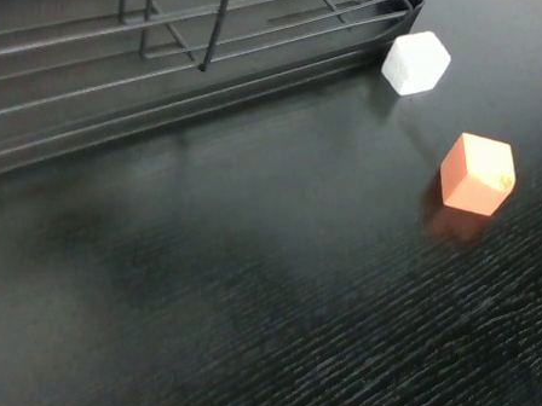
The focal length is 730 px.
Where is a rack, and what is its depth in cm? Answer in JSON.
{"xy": [91, 4], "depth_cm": 47.5}
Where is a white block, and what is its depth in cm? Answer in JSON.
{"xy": [416, 63], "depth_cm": 53.5}
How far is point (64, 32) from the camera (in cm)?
45.1
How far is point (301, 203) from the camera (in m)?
0.463
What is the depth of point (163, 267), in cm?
39.6
